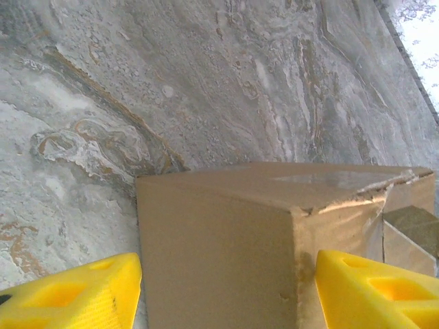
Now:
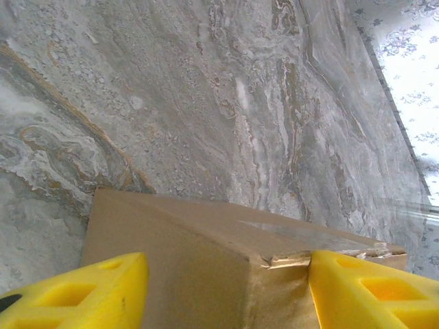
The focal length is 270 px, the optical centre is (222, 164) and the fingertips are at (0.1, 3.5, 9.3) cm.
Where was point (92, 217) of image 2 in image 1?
[139, 200]
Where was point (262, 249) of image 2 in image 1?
[299, 200]
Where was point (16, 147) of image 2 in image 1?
[72, 139]
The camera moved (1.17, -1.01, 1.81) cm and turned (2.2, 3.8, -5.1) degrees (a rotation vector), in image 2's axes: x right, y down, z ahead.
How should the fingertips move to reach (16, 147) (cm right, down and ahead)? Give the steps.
Same point in image 1: (72, 139)
Lens distortion: small
Corrected for the turn = (72, 139) rotated by (-2.2, -3.8, 5.1) degrees = (51, 134)
Parallax in x = 51 - 16 = 35 px
Pixels from centre = 51 - 222 = -171 px
Depth = (focal length · move right - pixels from centre · move ahead) / parallax = (270 · 1.17 - (-171) · 1.81) / 35 = (315.9 - (-309.51)) / 35 = 625.41 / 35 = 17.9 cm
Right of the camera ≈ -13.9 cm
Down from the camera ≈ -1.2 cm
From the fingertips = (right, down, depth) - fingertips = (-13.9, -1.2, 17.9) - (0.1, 3.5, 9.3) = (-14.0, -4.7, 8.6) cm
Between the fingers? no
